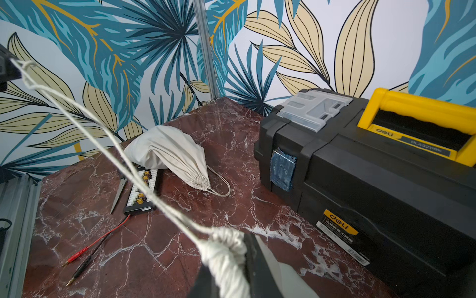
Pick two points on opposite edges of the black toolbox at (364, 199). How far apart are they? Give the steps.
Real size ≈ 18.1 cm
Opposite edges: (337, 243), (401, 141)
Size in the image = √((401 - 337)² + (243 - 141)²) = 120 px
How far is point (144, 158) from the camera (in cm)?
39.6
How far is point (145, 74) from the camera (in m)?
0.635
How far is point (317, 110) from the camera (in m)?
0.301
